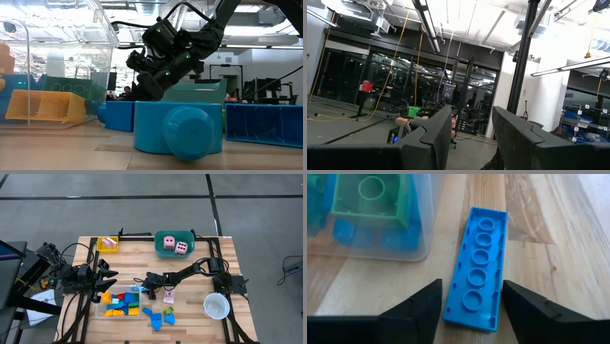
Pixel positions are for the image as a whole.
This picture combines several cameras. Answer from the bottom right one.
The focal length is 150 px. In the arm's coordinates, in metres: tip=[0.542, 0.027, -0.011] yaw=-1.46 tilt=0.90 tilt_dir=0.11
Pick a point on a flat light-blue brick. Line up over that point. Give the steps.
Flat light-blue brick: at (480, 263)
Where the gripper would land: (473, 285)
Offset right in the image ≈ 0.003 m
Offset up in the image ≈ 0.009 m
Image right, in the arm's axes = (cos(yaw), sin(yaw)) = (cos(-1.46), sin(-1.46)) = (0.111, -0.994)
Image up, in the arm's axes = (-sin(yaw), cos(yaw)) = (0.994, 0.111)
Move = offset right · image right + offset up · image up = 0.003 · (0.111, -0.994) + 0.009 · (0.994, 0.111) = (0.009, -0.002) m
New position = tip + move = (0.542, 0.027) + (0.009, -0.002) = (0.551, 0.025) m
Distance to move = √(0.009² + (-0.002)²) = 0.009 m
Lined up to begin with (within 0.02 m)? 0.009 < 0.02, so yes
